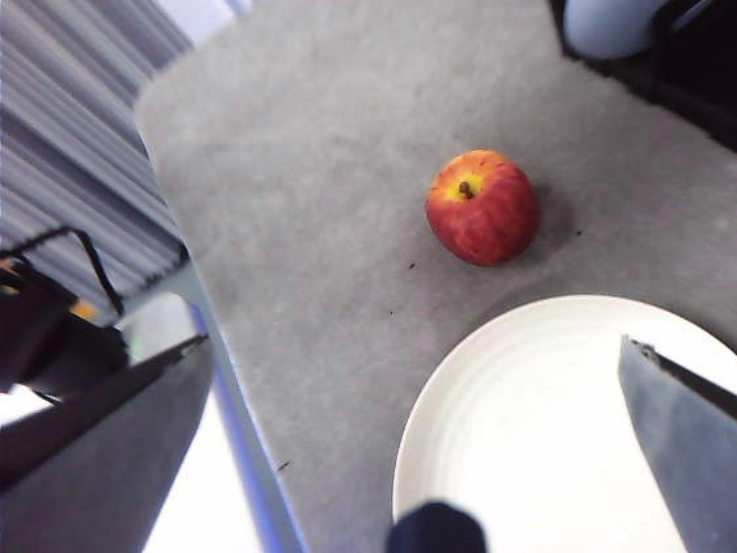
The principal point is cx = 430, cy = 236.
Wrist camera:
What is the position of the apple relative to the gripper's fingertip point, as x, y, z in millimetres with camera axes x forward, y left, z up?
[225, -32, 44]
